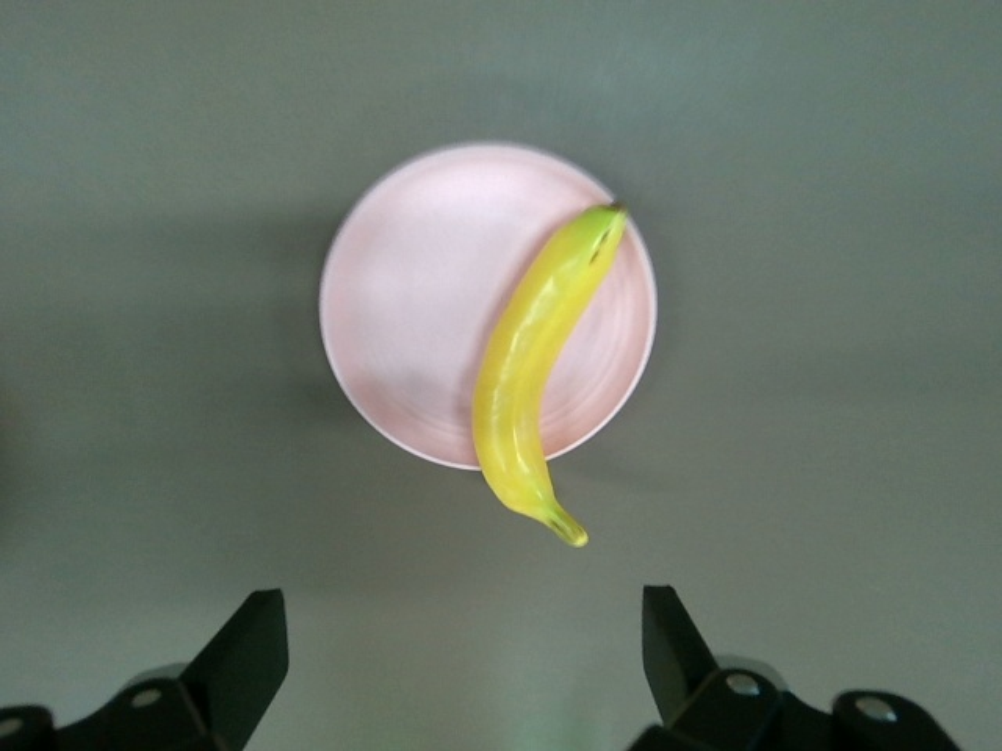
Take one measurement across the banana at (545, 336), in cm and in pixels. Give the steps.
True span ≈ 17.0 cm
Edge pixels: (524, 513), (559, 229)
Span in the image = √((559 − 524)² + (513 − 229)²) = 286 px
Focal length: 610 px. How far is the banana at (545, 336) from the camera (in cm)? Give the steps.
Distance = focal length × true span / span in the image = 610 × 17.0 / 286 = 36.3 cm
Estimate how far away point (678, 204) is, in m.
0.360
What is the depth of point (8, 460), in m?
0.413
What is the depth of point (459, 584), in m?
0.454
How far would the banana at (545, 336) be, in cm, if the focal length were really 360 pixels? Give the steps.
Distance = focal length × true span / span in the image = 360 × 17.0 / 286 = 21.4 cm
